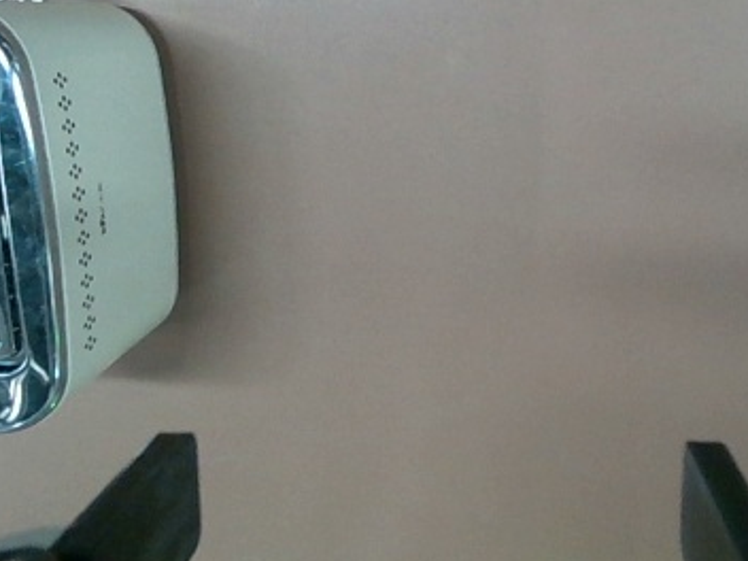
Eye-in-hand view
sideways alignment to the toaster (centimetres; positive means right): -24.8
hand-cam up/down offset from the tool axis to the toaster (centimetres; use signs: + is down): -7.2
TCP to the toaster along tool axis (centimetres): 28.0
